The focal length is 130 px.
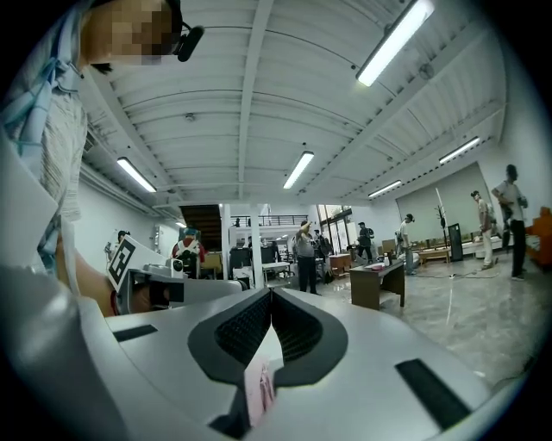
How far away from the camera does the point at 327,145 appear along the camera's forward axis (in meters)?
2.079

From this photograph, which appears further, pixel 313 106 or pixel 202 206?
pixel 202 206

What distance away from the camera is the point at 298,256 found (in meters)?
2.730

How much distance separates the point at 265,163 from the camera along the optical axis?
99.48 inches

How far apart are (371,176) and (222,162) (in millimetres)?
3940

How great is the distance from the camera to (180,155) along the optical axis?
1.911 m

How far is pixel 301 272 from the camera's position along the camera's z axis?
2.662 meters

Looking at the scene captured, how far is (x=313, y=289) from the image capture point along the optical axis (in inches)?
105.22

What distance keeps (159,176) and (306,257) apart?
351.6 centimetres

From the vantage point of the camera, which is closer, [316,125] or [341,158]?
[316,125]

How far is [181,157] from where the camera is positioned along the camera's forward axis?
6.419ft

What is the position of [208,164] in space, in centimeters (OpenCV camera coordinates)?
(-129.2, -116.5, 231.8)

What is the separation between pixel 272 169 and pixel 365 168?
94.26 inches

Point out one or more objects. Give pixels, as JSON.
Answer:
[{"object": "pink cloth", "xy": [259, 392]}]

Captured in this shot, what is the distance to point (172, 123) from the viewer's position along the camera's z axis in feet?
4.184

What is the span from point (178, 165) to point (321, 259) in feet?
14.239

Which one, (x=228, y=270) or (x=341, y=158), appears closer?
(x=341, y=158)

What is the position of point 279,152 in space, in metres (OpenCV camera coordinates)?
(0.130, -1.323, 2.235)
